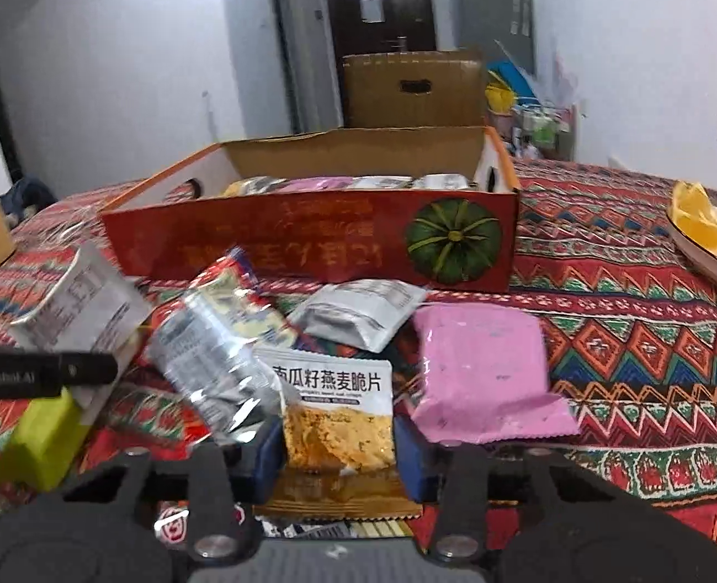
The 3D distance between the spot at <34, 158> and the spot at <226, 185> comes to 423.5 cm.
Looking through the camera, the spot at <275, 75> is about 302.4 cm away.
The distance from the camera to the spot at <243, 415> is 14.8 cm.
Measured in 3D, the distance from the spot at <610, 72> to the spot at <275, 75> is 266.2 cm.
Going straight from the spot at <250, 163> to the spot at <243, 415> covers 40.5 cm.
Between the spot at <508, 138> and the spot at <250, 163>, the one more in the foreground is the spot at <250, 163>.
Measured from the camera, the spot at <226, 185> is 47.2 cm away.
